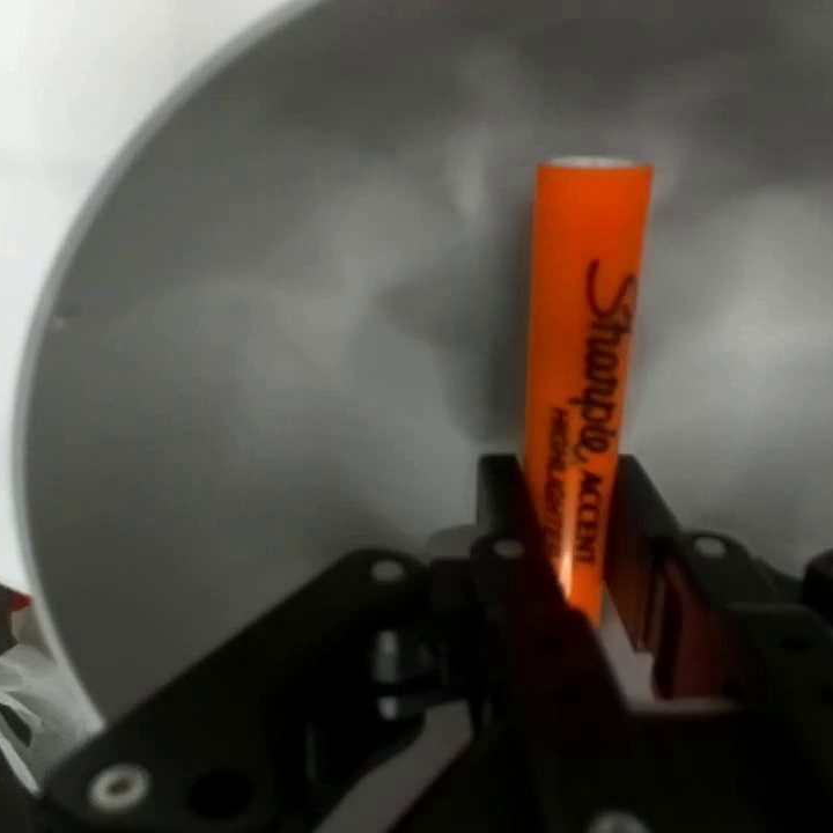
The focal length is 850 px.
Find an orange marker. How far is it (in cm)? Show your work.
Position in the image: (594, 192)
Edges: (528, 384), (625, 392)
Size in pixels = sqrt((625 - 528)^2 + (392 - 384)^2) = 97 px
Physical size: about 1.6 cm
Depth = focal length * physical size / size in pixels = 850 * 1.6 / 97 = 14.0 cm
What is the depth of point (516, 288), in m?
0.175
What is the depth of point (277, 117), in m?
0.121
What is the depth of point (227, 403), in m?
0.161
